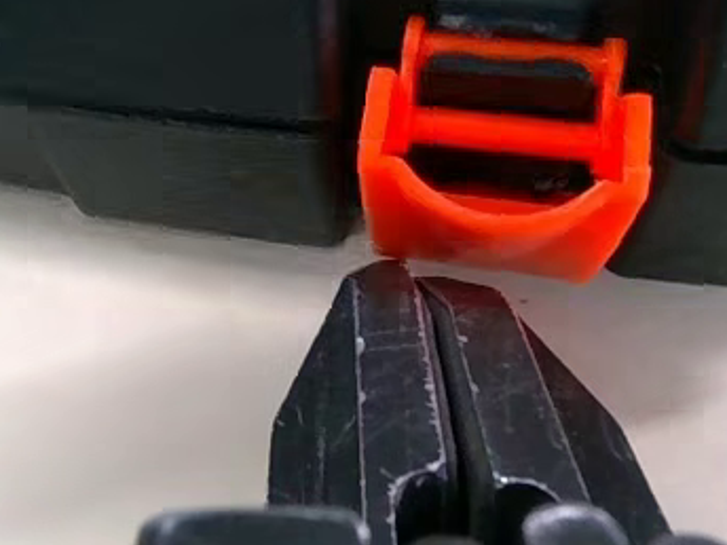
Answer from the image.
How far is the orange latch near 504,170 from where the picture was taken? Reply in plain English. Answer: Depth: 90 mm.
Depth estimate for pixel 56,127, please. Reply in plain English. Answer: I'd say 103 mm.
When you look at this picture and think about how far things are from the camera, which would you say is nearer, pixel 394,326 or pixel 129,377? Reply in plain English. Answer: Pixel 394,326, by the look of it.
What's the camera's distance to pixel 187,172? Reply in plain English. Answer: It's 107 mm away.
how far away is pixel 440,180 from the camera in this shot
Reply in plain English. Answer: Maybe 92 mm.
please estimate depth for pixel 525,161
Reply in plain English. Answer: About 89 mm.
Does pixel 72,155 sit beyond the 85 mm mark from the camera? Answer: Yes
